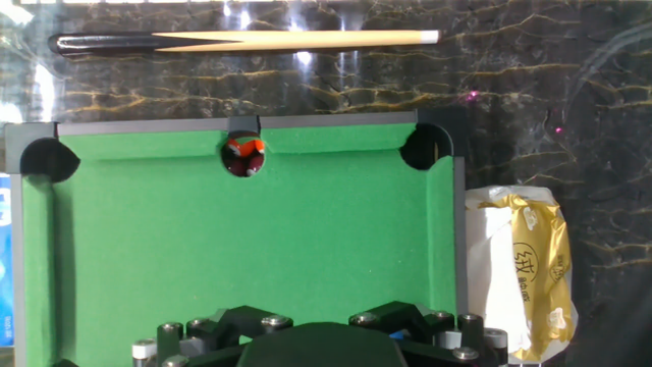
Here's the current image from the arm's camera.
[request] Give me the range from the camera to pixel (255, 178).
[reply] 36.6 centimeters
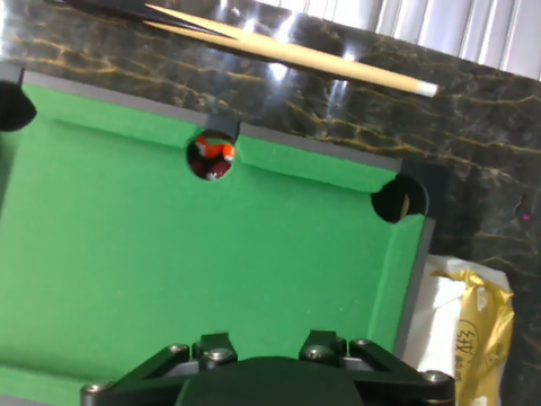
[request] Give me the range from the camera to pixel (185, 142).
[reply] 36.2 centimeters
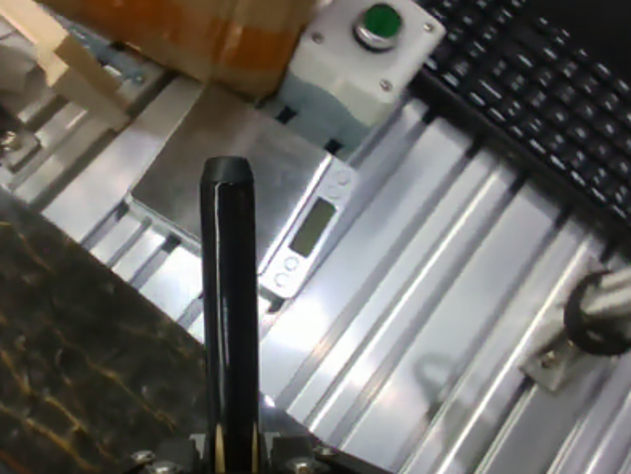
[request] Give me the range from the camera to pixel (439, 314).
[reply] 49.2 centimeters
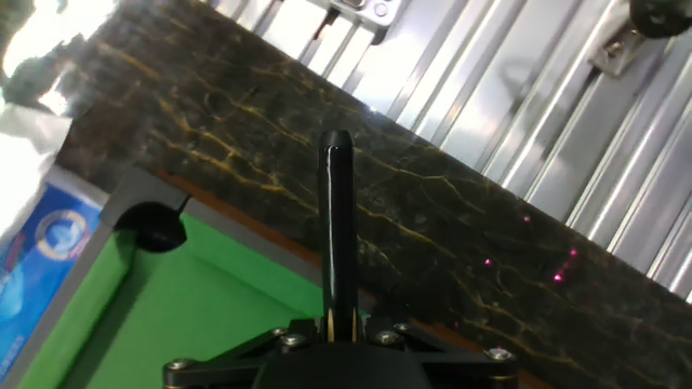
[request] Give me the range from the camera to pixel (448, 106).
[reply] 37.6 centimeters
